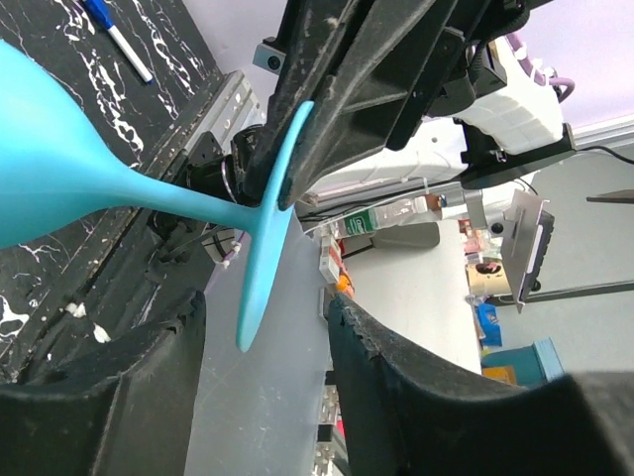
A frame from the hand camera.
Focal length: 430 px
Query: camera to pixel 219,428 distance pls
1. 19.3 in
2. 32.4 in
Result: 1
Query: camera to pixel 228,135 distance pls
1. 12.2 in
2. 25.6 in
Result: 2
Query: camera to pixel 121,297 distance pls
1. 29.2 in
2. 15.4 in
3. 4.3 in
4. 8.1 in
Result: 2
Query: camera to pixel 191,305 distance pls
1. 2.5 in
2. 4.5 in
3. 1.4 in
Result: 2
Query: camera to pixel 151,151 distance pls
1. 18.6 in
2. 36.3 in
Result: 1
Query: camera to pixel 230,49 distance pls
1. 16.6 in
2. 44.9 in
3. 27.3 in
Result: 3
